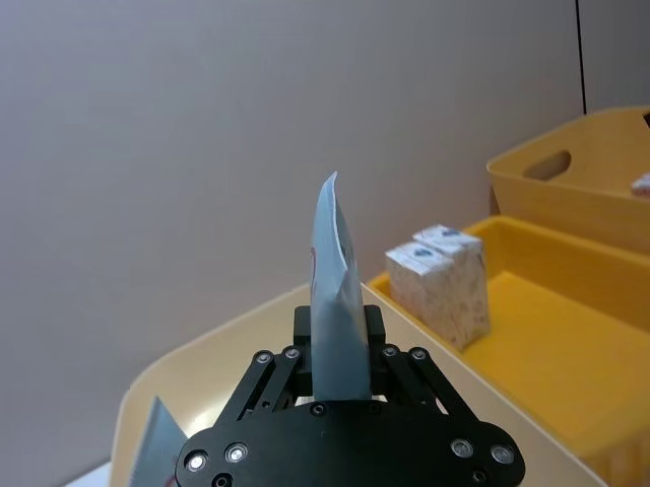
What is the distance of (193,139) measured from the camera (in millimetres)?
350

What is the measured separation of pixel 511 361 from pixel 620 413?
0.14 metres

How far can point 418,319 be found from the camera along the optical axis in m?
0.35

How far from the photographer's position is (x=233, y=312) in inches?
16.19

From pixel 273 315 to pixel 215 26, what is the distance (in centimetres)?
27.5

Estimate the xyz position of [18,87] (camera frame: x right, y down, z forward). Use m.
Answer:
(-0.229, -0.118, 0.296)

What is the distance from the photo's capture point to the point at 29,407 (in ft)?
1.20

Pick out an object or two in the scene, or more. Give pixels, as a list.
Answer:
- tube [335, 294]

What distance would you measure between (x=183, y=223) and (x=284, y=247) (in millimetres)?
102

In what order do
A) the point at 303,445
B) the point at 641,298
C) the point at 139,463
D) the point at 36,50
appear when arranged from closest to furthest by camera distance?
1. the point at 303,445
2. the point at 139,463
3. the point at 36,50
4. the point at 641,298

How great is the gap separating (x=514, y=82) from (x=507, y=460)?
0.46 m

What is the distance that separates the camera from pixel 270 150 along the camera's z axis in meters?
0.38

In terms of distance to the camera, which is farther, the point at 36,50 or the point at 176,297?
the point at 176,297

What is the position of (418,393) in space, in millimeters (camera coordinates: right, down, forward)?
(33, 51, 137)

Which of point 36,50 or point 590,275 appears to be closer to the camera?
point 36,50

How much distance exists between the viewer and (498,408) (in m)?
0.24

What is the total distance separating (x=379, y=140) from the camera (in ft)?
1.36

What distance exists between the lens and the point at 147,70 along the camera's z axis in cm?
32.2
